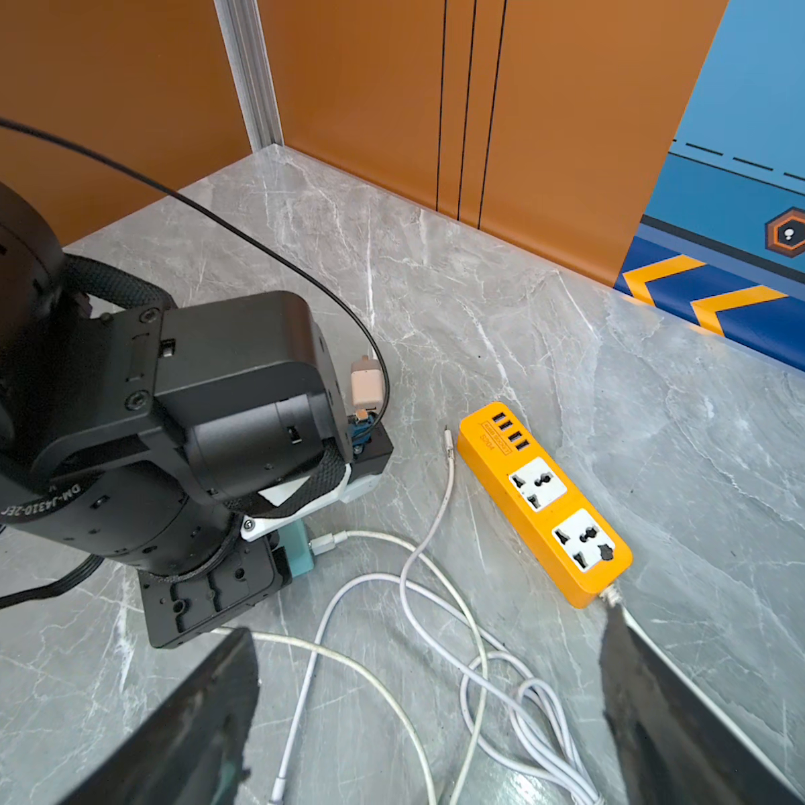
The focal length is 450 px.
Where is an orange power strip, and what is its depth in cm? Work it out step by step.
Position in the image: (582, 551)
Edge pixels: (511, 524), (566, 477)
Span in pixels = sqrt((566 - 511)^2 + (524 - 477)^2) = 72 px
Actual span ≈ 5.5 cm
Distance = focal length * actual span / span in pixels = 450 * 5.5 / 72 = 34.4 cm
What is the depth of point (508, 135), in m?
0.541
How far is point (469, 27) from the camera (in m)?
0.493
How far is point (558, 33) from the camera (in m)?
0.449
